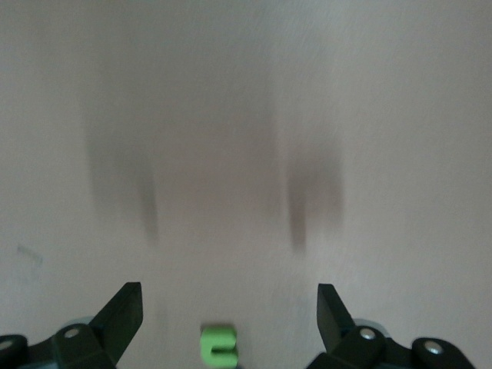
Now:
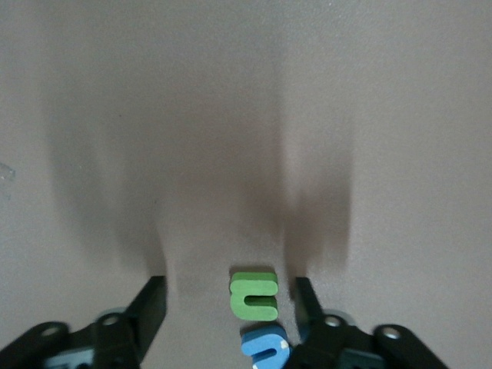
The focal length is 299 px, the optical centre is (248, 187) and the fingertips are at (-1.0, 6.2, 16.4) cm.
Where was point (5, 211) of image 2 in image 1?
[34, 286]
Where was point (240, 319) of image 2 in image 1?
[210, 365]
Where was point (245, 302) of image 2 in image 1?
[211, 353]
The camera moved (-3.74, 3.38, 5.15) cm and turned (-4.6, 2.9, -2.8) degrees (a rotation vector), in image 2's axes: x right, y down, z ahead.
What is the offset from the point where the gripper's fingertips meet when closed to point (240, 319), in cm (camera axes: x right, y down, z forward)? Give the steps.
In image 1: (210, 365)
Lens distortion: small
With the camera's turn undone = (210, 365) rotated by (4.6, -2.9, 2.8) degrees = (189, 333)
Parallax in x = 189 - 240 = -51 px
Pixels from centre = 189 - 248 = -59 px
Depth = (focal length · move right - pixels from centre · move ahead) / parallax = (299 · (-3.74) - (-59) · 5.15) / (-51) = (-1118.26 - (-303.85)) / (-51) = -814.41 / (-51) = 16.0 cm
Right of the camera = (x - centre x) · depth / focal length = (240 - 248) · 16.0 / 299 = -0.4 cm
Down from the camera = (y - centre y) · depth / focal length = (319 - 187) · 16.0 / 299 = 7.1 cm
From the fingertips = (right, down, depth) - fingertips = (-0.4, 7.1, 16.0) - (-1.0, 6.2, 16.4) = (0.6, 0.9, -0.4) cm
Would closing now pinch that exact spot? yes
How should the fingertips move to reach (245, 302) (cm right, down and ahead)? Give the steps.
In image 1: (211, 353)
Lens distortion: small
With the camera's turn undone = (211, 353) rotated by (4.6, -2.9, 2.8) degrees = (190, 322)
Parallax in x = 190 - 245 = -55 px
Pixels from centre = 190 - 248 = -58 px
Depth = (focal length · move right - pixels from centre · move ahead) / parallax = (299 · (-3.74) - (-58) · 5.15) / (-55) = (-1118.26 - (-298.7)) / (-55) = -819.56 / (-55) = 14.9 cm
Right of the camera = (x - centre x) · depth / focal length = (245 - 248) · 14.9 / 299 = -0.1 cm
Down from the camera = (y - centre y) · depth / focal length = (302 - 187) · 14.9 / 299 = 5.7 cm
From the fingertips = (right, down, depth) - fingertips = (-0.1, 5.7, 14.9) - (-1.0, 6.2, 16.4) = (0.9, -0.5, -1.5) cm
Would closing now pinch that exact spot? yes
